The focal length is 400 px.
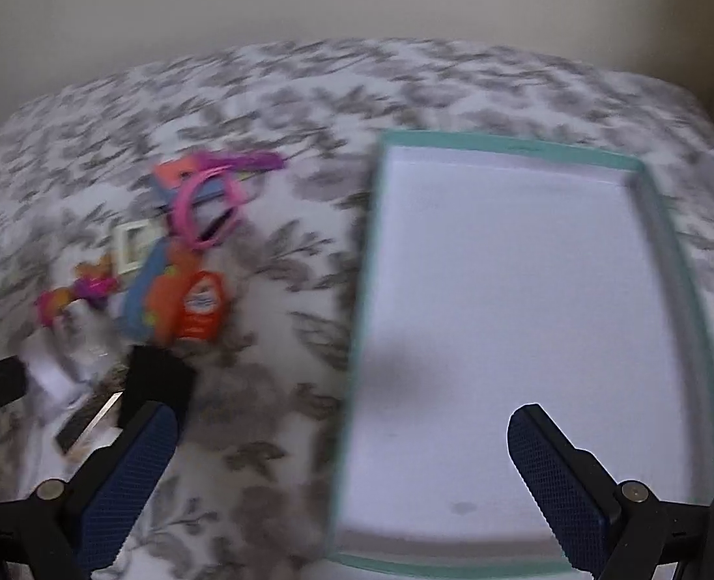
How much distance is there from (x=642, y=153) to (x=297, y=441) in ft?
1.353

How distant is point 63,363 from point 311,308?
177mm

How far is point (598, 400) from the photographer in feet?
0.672

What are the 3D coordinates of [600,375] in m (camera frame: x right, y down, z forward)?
(0.152, 0.053, 0.213)

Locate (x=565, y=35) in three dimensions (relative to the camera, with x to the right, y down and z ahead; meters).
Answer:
(0.292, -0.347, 0.415)

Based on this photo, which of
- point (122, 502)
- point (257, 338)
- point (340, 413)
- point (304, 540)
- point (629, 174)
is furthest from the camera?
point (629, 174)

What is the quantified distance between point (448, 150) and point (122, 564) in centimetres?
38.1

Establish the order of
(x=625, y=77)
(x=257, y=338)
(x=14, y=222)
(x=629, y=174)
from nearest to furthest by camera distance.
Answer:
(x=257, y=338) < (x=629, y=174) < (x=14, y=222) < (x=625, y=77)

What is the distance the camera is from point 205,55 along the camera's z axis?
0.508 m

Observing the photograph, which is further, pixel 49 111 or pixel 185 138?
pixel 49 111

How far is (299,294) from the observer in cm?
26.6

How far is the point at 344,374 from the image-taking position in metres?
0.234

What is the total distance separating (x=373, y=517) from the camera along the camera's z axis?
0.186 meters

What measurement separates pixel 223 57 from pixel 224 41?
0.048m

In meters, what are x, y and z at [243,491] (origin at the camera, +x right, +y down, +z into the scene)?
(-0.063, 0.114, 0.199)

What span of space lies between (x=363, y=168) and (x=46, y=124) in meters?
0.587

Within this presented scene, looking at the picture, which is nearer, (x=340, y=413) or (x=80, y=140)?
(x=340, y=413)

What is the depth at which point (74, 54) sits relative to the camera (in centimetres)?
52.0

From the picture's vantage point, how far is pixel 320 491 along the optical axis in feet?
0.647

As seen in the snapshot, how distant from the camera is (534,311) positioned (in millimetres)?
241

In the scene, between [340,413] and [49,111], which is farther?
[49,111]

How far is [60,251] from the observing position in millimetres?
313
